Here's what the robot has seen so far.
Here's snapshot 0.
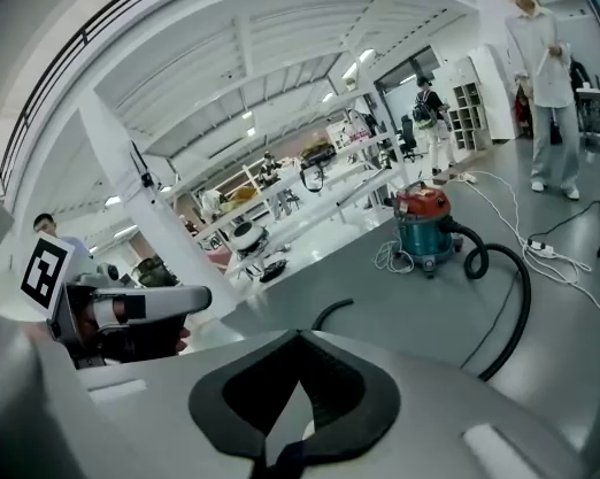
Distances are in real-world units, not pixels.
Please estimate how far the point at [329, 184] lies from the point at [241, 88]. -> Approximately 133 cm.
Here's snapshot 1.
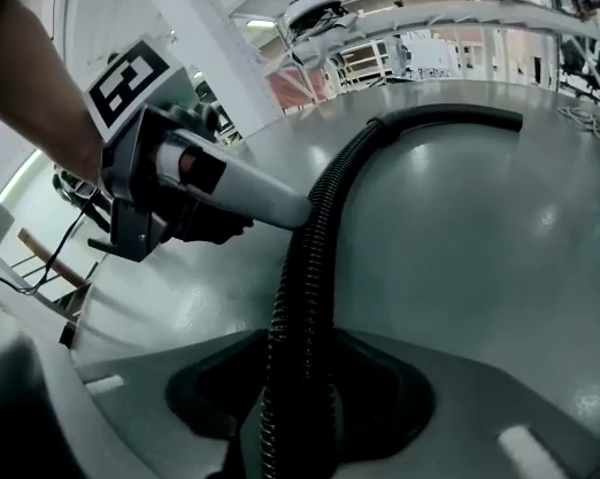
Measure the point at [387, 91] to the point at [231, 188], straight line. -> They're about 86 cm apart.
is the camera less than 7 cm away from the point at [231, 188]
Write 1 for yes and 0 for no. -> 0
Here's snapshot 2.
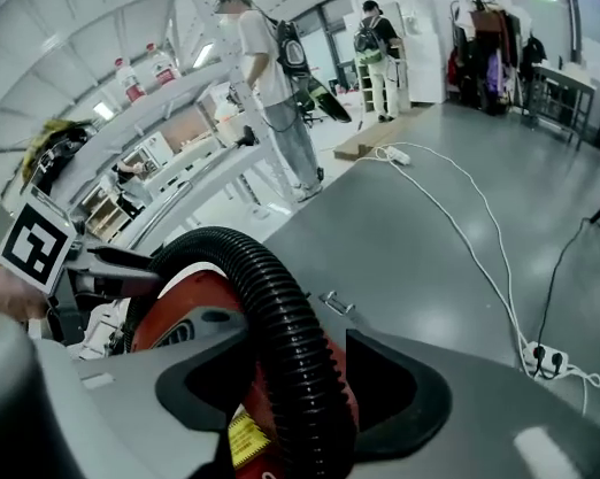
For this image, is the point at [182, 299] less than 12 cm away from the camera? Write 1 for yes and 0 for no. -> 0
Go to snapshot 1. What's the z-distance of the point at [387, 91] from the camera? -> The depth is 56 cm.
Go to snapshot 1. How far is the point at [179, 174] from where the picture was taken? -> Around 9 cm.
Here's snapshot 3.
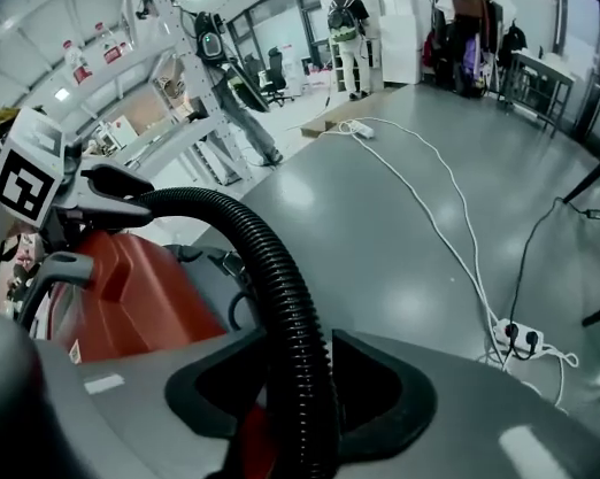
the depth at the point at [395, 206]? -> It's 57 cm away.
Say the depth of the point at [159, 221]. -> Depth: 116 cm.
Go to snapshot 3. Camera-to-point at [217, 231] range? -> Roughly 71 cm from the viewpoint.
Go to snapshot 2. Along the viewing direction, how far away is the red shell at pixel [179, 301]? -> It's roughly 15 cm from the lens.
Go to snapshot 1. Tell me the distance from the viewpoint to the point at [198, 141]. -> Somewhere near 9 cm.
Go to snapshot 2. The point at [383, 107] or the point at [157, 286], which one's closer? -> The point at [157, 286], by the look of it.
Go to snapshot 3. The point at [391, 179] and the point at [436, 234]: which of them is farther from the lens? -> The point at [391, 179] is farther.
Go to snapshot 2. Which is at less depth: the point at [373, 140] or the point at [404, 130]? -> The point at [404, 130] is nearer.
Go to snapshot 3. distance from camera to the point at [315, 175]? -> Depth: 77 cm.
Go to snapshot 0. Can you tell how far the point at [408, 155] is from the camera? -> Approximately 382 cm.
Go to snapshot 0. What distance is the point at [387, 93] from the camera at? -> The point at [387, 93] sits about 434 cm away.
